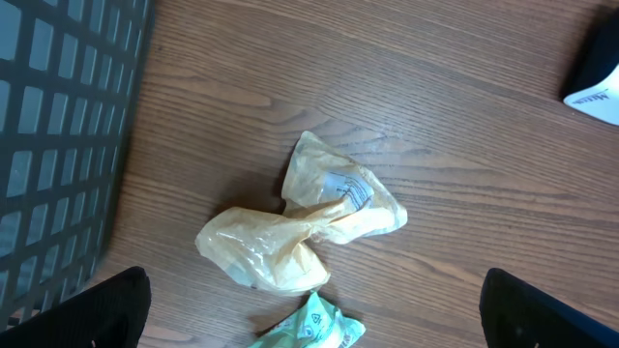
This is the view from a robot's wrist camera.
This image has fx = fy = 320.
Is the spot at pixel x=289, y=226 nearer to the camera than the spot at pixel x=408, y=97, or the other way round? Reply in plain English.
Should be the spot at pixel x=289, y=226.
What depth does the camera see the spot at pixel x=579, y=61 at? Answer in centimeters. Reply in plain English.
I'd say 35.6 centimeters.
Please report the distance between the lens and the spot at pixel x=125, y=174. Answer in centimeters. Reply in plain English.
Roughly 33.9 centimeters.
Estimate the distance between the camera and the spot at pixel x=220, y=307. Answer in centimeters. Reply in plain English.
I'd say 35.9 centimeters.
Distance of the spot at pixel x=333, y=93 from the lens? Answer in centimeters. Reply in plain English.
Somewhere near 34.5 centimeters.
